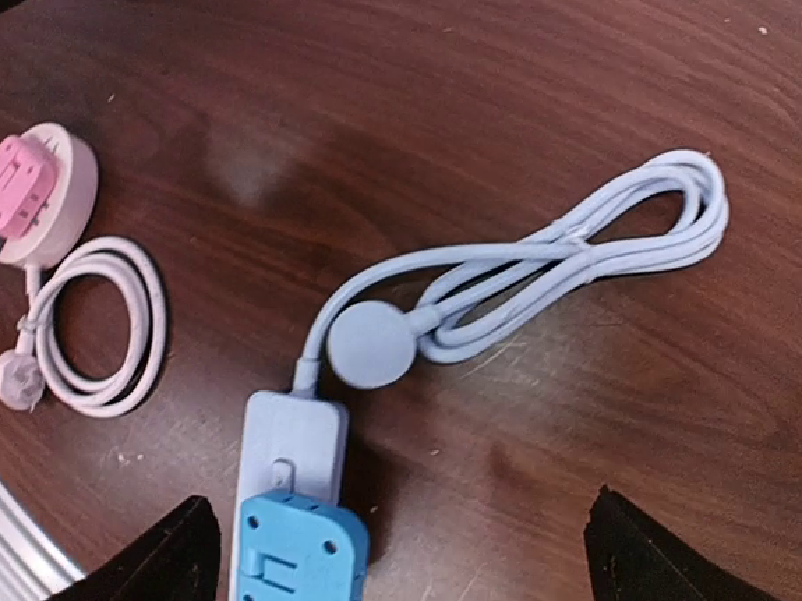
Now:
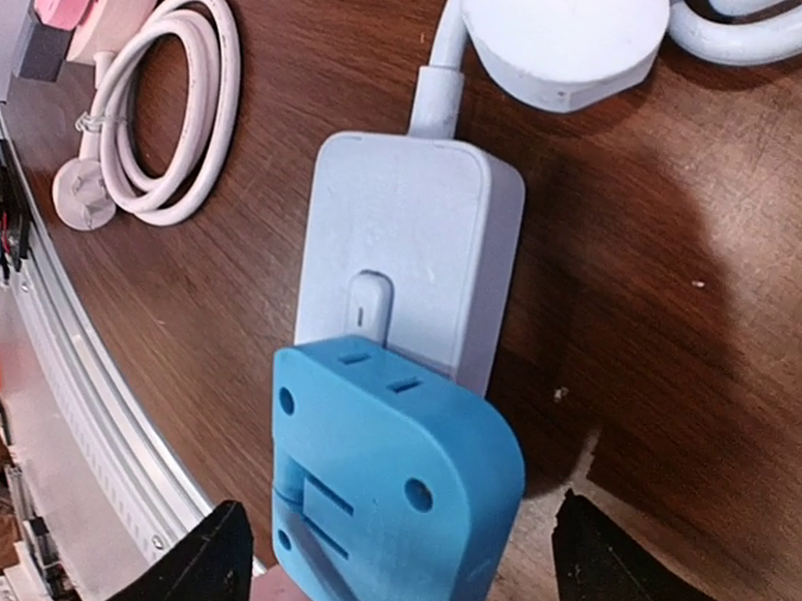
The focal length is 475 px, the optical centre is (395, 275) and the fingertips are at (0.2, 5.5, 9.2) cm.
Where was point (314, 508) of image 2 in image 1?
[271, 574]
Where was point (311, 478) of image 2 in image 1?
[269, 558]
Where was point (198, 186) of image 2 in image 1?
[136, 394]
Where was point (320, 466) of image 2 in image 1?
[276, 550]
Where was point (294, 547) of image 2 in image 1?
out of view
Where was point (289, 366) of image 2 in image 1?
[255, 505]
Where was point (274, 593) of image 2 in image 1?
out of view
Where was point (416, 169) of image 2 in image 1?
[303, 414]
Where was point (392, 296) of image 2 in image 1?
[294, 470]
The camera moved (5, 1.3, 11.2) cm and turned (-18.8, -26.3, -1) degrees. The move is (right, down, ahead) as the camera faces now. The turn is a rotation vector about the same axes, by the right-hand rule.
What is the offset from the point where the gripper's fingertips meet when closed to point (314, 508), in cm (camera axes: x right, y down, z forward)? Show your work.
In image 1: (271, 574)
Lens distortion: too large to triangulate
Depth ≈ 8.8 cm
Right of the camera ≈ -1.7 cm
Down from the camera ≈ 4.8 cm
Offset = (right, down, depth) − fingertips = (-1.7, 4.8, 8.8) − (0.2, 5.5, 9.2) = (-1.9, -0.7, -0.4) cm
Would closing now pinch that exact spot? yes
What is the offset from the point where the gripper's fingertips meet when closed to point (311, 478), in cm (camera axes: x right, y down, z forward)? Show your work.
In image 1: (269, 558)
Lens distortion: too large to triangulate
Depth ≈ 8.9 cm
Right of the camera ≈ -1.7 cm
Down from the camera ≈ 4.1 cm
Offset = (right, down, depth) − fingertips = (-1.7, 4.1, 8.9) − (0.2, 5.5, 9.2) = (-1.9, -1.4, -0.3) cm
Would closing now pinch that exact spot? maybe
